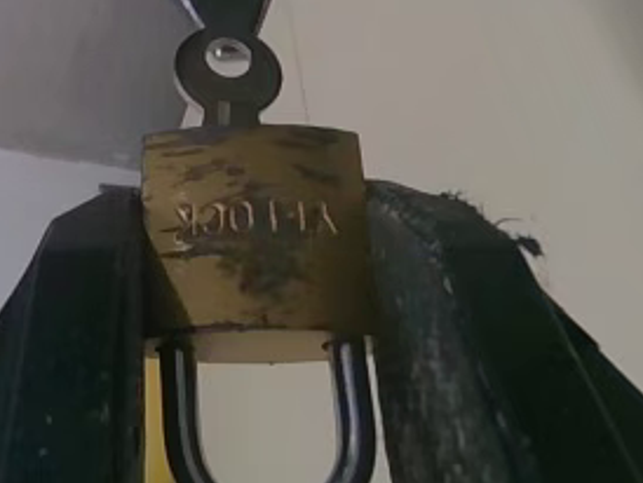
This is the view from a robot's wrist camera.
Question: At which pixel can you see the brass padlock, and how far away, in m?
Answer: (x=249, y=245), 0.093 meters

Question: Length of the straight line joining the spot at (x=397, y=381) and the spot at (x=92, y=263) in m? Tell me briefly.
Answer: Estimated: 0.030 meters.

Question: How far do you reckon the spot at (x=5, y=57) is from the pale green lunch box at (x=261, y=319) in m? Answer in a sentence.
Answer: I don't see the pale green lunch box anywhere in the frame.

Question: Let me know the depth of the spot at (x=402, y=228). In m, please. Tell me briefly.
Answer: Around 0.087 meters.

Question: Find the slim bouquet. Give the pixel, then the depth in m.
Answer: I can't find the slim bouquet in this picture.

